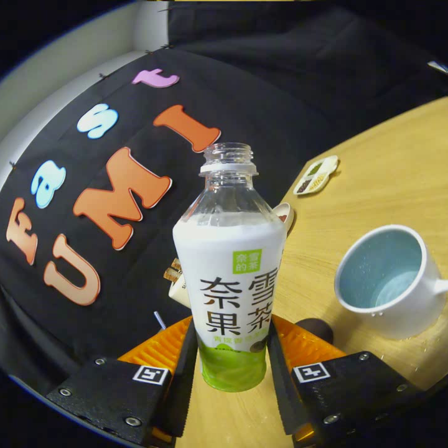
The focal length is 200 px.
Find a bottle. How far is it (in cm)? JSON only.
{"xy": [231, 280], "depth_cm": 8.7}
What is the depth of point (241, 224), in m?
0.083
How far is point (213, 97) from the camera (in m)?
0.684
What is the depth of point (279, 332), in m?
0.112
